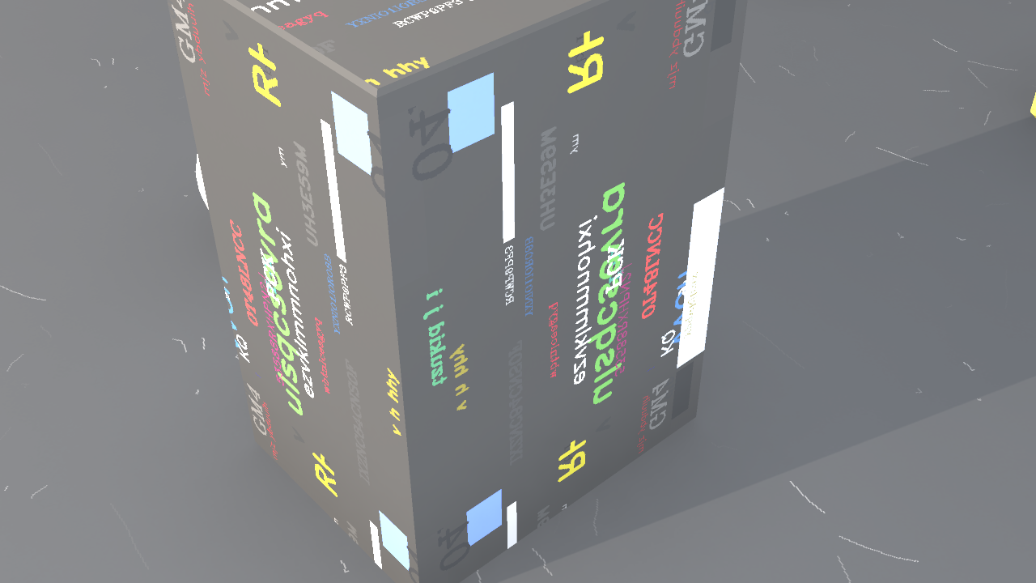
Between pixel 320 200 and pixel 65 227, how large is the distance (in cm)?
17.8

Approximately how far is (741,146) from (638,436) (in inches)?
5.52

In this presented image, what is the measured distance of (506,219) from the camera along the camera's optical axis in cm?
20.5

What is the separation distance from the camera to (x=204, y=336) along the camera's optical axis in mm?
313

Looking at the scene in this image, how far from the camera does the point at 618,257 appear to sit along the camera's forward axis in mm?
234

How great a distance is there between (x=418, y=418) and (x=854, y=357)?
136 millimetres

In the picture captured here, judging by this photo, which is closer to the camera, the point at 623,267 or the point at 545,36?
the point at 545,36

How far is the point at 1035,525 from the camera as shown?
26.4 cm

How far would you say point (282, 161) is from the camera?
20.6 cm

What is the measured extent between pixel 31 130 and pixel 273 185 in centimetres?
21.4

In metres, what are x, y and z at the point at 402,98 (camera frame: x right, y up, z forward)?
(-0.017, 0.028, 0.176)

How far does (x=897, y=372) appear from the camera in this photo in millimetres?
302

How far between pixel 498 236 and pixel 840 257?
0.161 metres

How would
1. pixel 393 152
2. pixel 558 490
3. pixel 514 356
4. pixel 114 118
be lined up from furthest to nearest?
1. pixel 114 118
2. pixel 558 490
3. pixel 514 356
4. pixel 393 152

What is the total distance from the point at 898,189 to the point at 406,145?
22.4cm

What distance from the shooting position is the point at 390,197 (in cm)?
18.4

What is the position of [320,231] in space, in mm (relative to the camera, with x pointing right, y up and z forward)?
(-33, 10, 206)

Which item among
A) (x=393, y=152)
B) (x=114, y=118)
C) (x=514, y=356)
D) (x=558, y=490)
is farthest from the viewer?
(x=114, y=118)

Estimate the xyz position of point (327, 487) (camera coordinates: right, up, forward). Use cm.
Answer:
(-4.0, -4.2, 25.9)

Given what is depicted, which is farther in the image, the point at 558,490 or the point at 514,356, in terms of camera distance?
the point at 558,490

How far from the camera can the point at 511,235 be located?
0.683 ft

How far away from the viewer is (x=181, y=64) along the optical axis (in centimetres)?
22.1

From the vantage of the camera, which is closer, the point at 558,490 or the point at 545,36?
the point at 545,36
